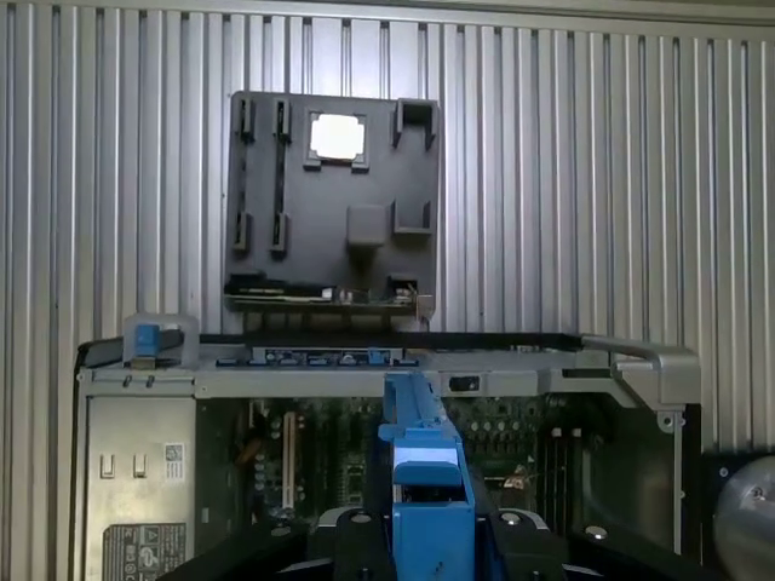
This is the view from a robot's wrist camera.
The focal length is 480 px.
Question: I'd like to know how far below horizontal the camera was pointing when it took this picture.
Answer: Approx. 84 deg.

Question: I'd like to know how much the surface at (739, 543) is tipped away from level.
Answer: Approx. 72 deg.

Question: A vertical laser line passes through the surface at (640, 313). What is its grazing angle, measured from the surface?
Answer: Approx. 90 deg.

